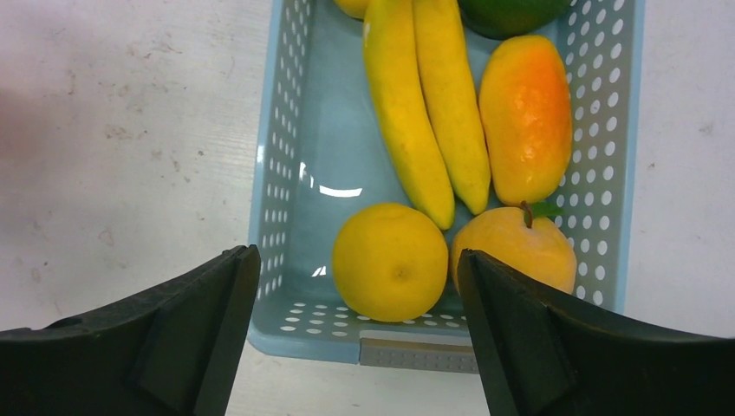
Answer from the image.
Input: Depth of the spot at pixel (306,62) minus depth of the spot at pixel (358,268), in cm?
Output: roughly 5.5 centimetres
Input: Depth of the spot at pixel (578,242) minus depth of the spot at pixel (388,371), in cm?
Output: roughly -4.4 centimetres
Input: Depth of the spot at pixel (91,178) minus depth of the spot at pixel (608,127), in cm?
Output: roughly 5.9 centimetres
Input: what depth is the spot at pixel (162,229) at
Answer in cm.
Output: roughly 28.3 centimetres
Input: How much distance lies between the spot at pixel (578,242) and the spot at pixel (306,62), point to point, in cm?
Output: roughly 22.6 centimetres
